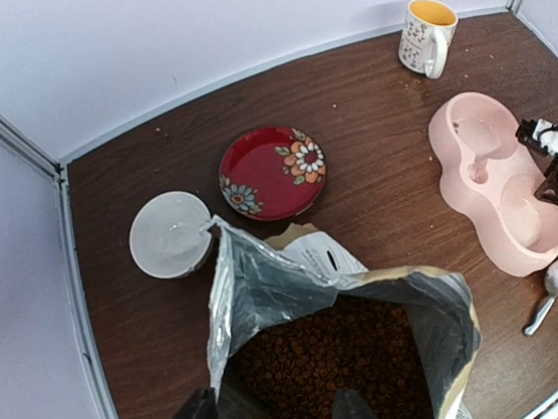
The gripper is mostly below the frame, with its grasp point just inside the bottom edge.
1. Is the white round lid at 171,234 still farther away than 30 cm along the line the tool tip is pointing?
yes
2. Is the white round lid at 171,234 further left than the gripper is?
yes
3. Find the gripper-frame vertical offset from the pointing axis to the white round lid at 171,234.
down 11.1 cm
